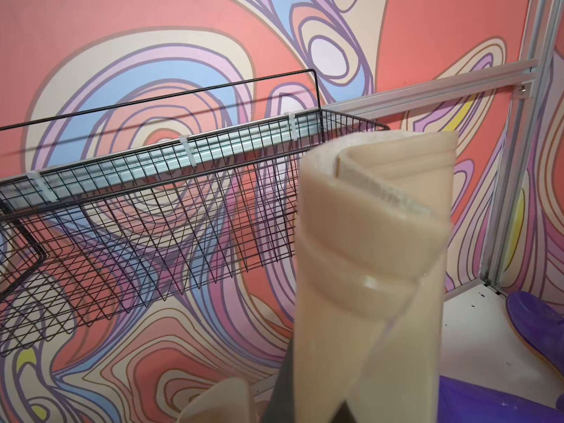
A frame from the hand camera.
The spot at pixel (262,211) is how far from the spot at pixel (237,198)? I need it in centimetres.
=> 4.5 centimeters.
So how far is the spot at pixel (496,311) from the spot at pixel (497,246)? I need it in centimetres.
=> 14.8 centimeters.
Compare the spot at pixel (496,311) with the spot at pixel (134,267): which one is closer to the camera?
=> The spot at pixel (134,267).
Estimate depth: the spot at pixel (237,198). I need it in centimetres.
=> 37.8 centimeters.
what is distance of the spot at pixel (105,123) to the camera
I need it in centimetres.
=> 31.0 centimeters.
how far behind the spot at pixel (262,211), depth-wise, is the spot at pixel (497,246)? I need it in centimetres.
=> 13.4 centimeters.
